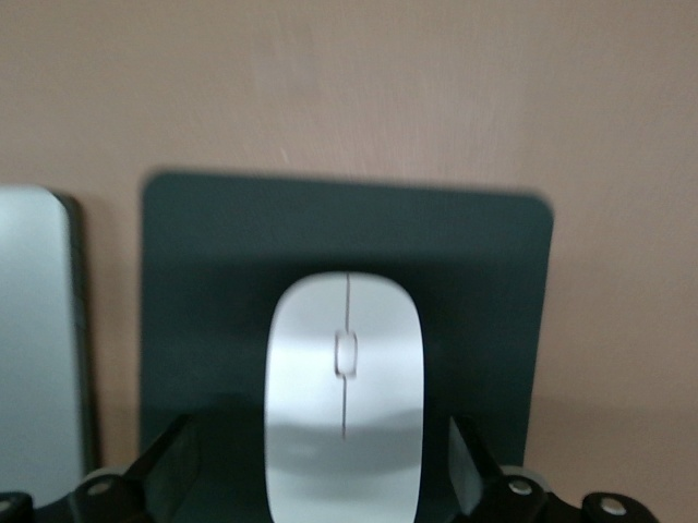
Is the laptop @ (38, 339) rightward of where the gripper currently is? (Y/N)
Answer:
N
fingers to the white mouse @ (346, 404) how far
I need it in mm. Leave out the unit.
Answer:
19
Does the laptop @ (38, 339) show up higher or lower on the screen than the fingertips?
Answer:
higher
